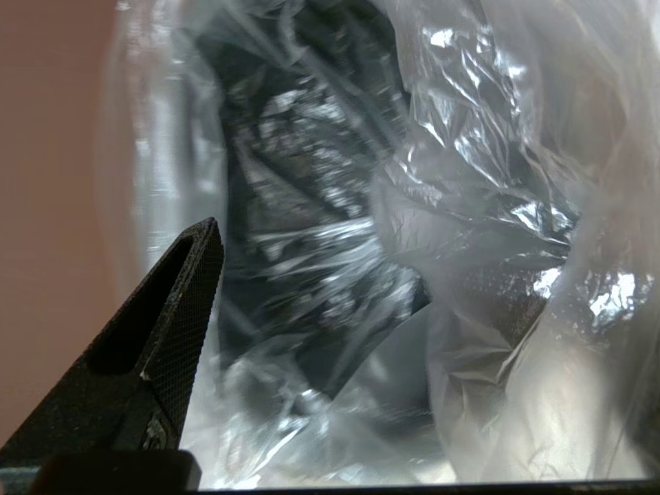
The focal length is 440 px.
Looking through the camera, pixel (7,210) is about 22.0 inches away.
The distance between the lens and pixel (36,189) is 22.8 inches.
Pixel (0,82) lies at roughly 20.9 inches from the camera.
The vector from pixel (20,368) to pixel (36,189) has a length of 9.3 inches.
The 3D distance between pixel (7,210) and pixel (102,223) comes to 4.4 inches.
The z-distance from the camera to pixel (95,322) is 26.3 inches.
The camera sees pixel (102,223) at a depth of 25.5 inches.
